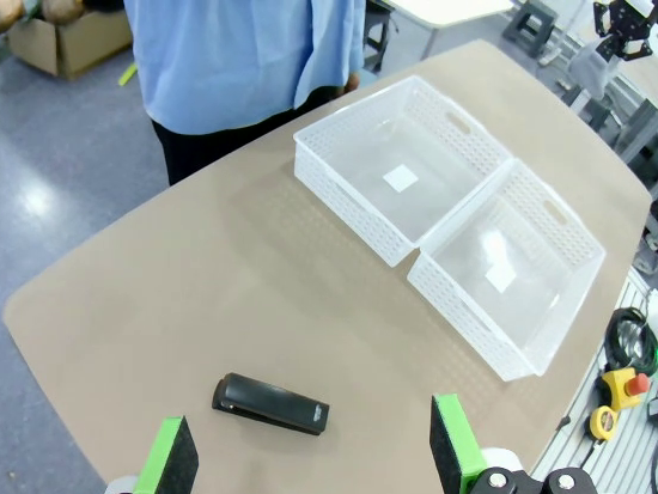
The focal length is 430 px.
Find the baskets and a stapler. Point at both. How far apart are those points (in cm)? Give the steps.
Baskets: pixel (355, 215), depth ≈ 54.4 cm
Stapler: pixel (272, 406), depth ≈ 41.3 cm
Gap across the image ≈ 23.4 cm
Depth gap = 54.4 - 41.3 = 13.1 cm
Total distance = √(gap across the image² + depth gap²) = √(23.4² + 13.1²) = 26.8 cm
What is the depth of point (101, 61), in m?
1.966
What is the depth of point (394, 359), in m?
0.504
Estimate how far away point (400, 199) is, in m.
0.609
